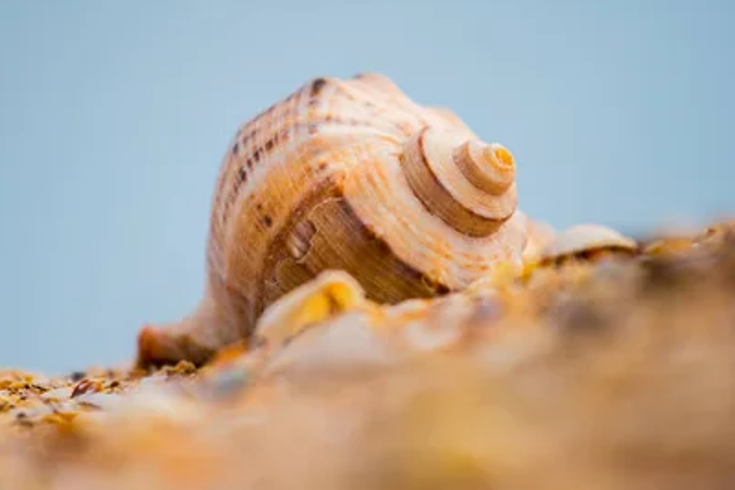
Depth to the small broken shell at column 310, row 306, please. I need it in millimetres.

182

